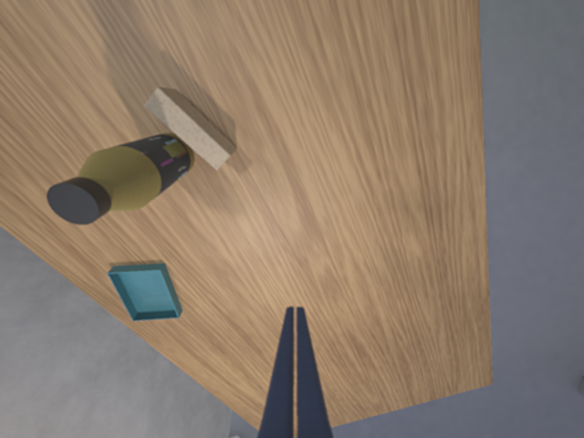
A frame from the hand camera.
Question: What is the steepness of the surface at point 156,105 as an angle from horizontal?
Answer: 0°

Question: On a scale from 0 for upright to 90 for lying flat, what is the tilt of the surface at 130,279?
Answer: 90°

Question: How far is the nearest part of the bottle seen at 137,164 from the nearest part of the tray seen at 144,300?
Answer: 0.151 meters

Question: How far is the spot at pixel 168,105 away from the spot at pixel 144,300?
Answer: 0.337 meters

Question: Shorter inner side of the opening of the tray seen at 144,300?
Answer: 0.077 meters

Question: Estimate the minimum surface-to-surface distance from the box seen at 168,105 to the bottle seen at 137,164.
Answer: 0.014 meters

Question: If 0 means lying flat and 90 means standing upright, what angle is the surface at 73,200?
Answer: 0°

